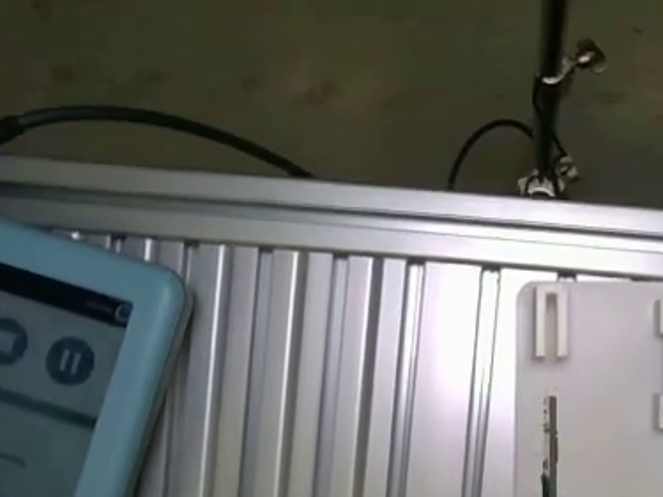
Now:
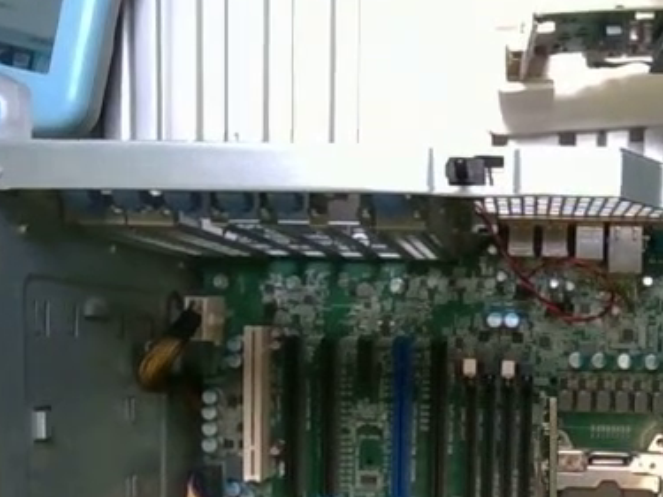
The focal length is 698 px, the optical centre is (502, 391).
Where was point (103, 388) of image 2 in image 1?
out of view
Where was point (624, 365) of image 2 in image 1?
out of view
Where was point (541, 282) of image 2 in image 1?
out of view
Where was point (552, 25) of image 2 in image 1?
out of view
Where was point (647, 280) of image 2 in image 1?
out of view
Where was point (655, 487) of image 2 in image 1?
out of view
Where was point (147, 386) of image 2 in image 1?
out of view
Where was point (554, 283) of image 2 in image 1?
out of view
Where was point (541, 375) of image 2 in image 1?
out of view
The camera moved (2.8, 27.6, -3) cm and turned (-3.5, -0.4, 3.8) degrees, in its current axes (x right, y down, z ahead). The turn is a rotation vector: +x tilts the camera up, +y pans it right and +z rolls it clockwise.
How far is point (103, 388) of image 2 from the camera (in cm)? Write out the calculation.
In image 1: out of view, so can't triangulate
Depth by eye ≈ 31.5 cm
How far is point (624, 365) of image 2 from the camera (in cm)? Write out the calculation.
In image 1: out of view, so can't triangulate
Depth by eye ≈ 38.1 cm
